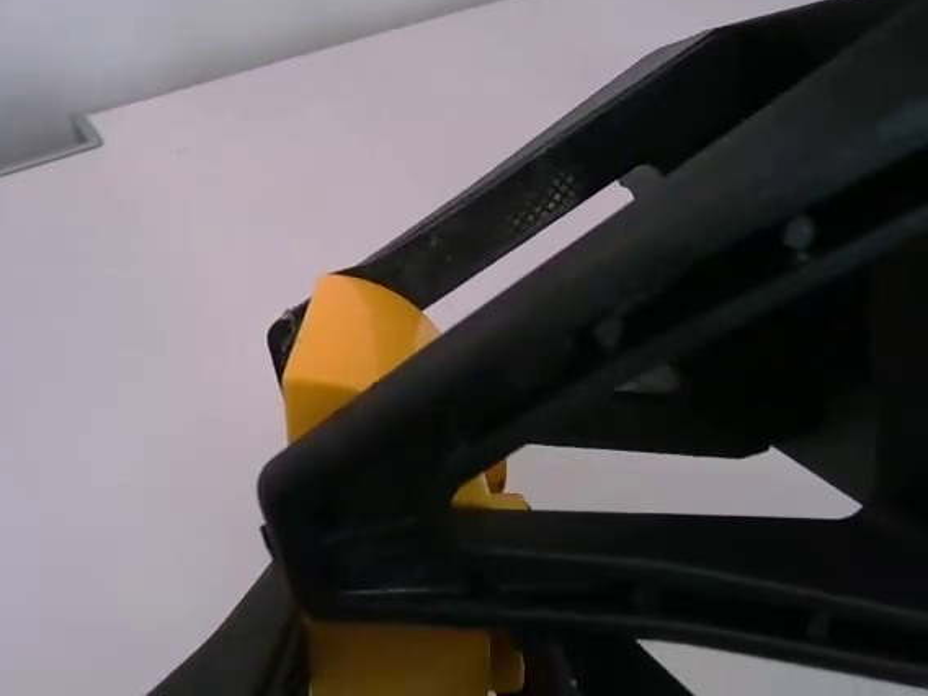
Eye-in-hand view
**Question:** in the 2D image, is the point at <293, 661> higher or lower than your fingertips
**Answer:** lower

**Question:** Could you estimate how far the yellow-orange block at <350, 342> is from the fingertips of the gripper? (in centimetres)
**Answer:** 3.8 cm

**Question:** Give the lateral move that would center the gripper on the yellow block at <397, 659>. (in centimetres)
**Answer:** 0.3 cm to the left

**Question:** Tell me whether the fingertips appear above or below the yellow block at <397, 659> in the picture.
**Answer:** above

